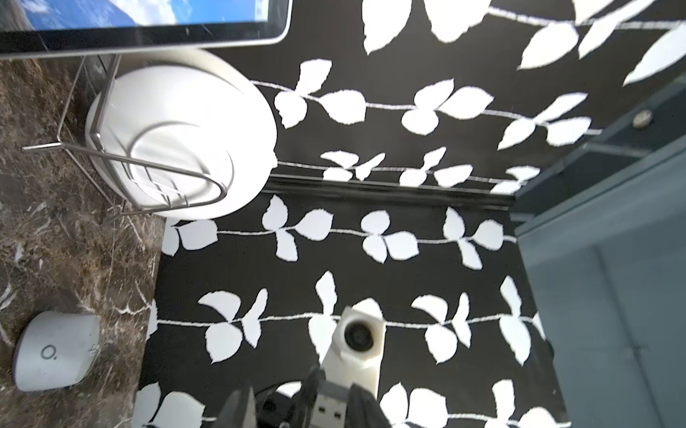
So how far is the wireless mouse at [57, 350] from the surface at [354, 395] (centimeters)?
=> 29.3 cm
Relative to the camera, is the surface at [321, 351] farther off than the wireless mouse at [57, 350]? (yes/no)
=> yes
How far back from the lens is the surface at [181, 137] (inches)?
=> 12.2 in
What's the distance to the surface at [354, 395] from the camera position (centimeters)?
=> 10.3 cm
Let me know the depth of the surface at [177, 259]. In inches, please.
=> 27.6 in
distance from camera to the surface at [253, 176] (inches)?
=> 14.8 in
